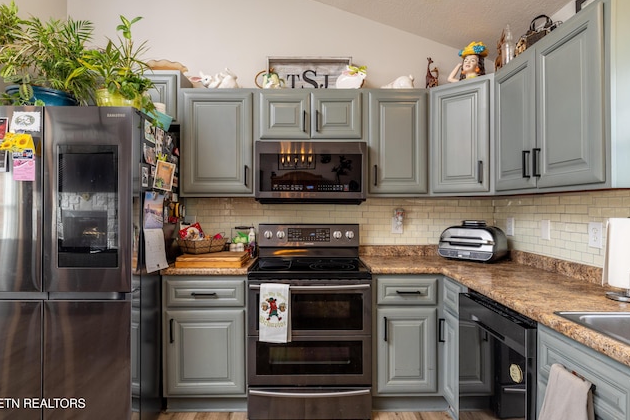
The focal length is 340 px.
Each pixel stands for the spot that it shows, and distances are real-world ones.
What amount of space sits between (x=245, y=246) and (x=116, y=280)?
977 mm

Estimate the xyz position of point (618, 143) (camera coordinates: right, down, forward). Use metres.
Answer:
(1.08, -0.24, 1.21)

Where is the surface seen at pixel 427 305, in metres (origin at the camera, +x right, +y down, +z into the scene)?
(0.69, 0.58, 2.08)

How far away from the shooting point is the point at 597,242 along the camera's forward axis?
1691mm

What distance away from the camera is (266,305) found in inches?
78.5

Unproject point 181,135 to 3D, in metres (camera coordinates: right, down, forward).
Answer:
(-0.90, -0.50, 2.29)

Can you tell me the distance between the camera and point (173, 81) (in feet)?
7.46

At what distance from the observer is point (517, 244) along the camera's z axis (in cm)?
237

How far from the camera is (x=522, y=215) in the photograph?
2.33 metres

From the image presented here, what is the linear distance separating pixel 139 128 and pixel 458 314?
1.95 meters

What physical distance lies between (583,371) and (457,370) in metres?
0.93

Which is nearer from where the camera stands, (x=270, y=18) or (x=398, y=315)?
(x=398, y=315)

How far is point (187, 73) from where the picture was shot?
261 centimetres

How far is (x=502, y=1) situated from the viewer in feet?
6.64

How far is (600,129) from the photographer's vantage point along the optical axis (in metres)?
1.25

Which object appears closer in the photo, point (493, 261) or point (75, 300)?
point (75, 300)

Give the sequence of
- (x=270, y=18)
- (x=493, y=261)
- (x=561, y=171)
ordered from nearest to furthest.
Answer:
(x=561, y=171) < (x=493, y=261) < (x=270, y=18)

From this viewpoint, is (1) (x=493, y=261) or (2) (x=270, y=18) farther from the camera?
(2) (x=270, y=18)

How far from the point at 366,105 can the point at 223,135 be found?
3.26 ft

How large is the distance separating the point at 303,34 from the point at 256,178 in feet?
4.05

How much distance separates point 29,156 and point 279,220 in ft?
4.99

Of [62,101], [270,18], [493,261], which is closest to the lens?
[62,101]

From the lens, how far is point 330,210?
2.64 metres
